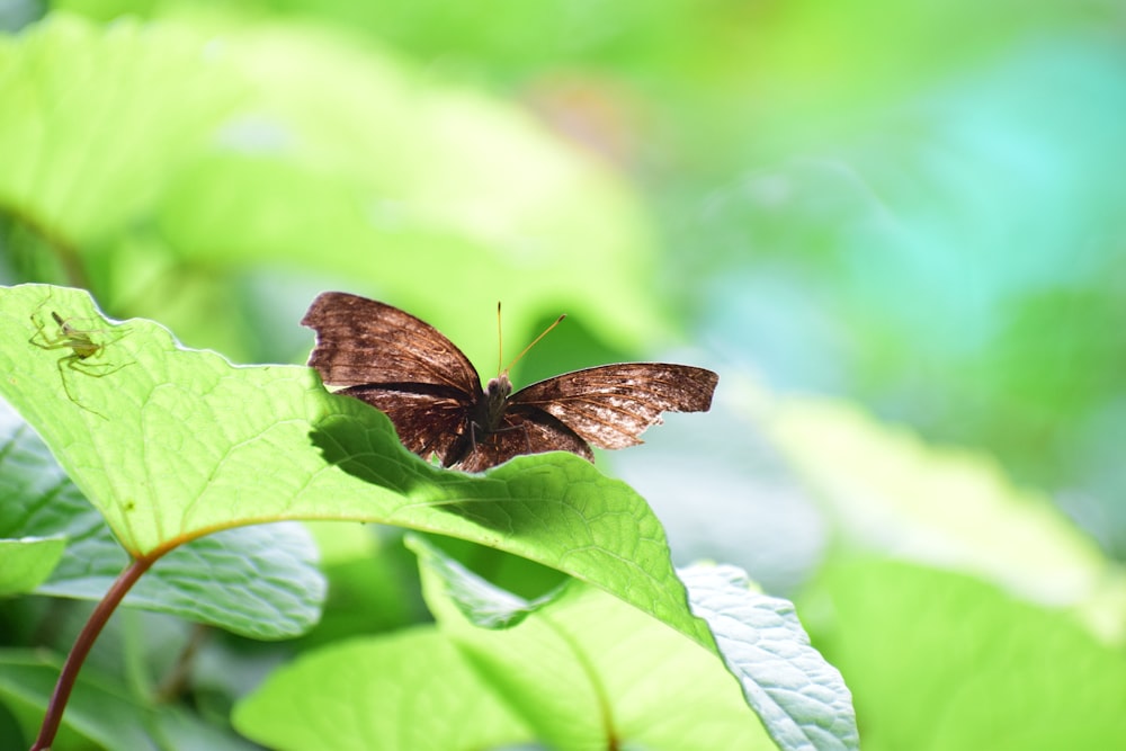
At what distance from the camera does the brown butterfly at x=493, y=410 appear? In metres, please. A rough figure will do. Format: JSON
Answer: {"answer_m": 0.20}
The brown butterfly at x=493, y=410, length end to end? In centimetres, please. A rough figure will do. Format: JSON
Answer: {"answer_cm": 5}
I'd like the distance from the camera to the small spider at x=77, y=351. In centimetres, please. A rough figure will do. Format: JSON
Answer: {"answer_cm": 18}
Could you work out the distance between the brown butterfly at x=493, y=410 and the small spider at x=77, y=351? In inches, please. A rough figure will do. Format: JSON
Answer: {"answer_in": 2}
